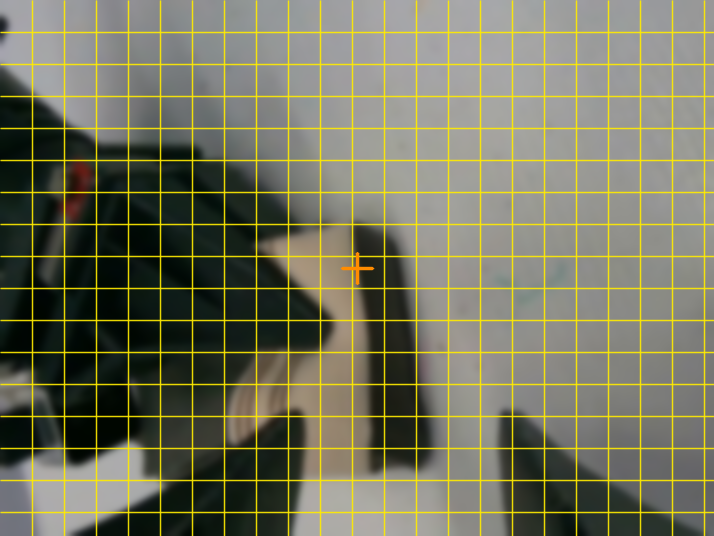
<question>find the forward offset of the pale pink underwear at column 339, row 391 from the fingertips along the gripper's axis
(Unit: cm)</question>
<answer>2.7 cm.</answer>
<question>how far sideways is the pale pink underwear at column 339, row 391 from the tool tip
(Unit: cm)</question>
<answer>2.2 cm to the left to line up with the pale pink underwear at column 339, row 391.</answer>
